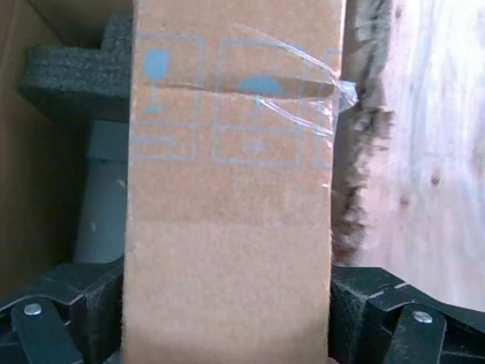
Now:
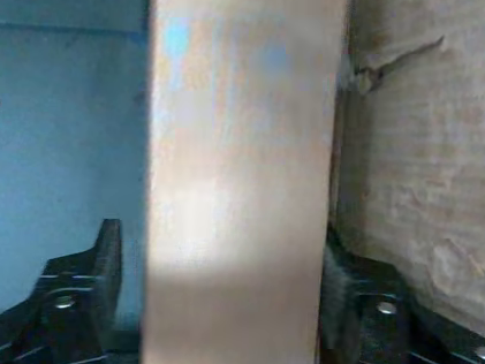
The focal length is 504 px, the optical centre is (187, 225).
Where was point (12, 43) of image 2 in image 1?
hidden
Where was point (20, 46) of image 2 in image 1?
hidden
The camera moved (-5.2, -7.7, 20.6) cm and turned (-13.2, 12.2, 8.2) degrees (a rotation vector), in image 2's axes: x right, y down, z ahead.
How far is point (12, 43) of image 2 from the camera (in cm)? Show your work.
In image 1: hidden, so can't triangulate
Depth by eye ≈ 26.0 cm
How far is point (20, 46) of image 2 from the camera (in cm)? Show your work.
In image 1: hidden, so can't triangulate
Depth by eye ≈ 26.1 cm
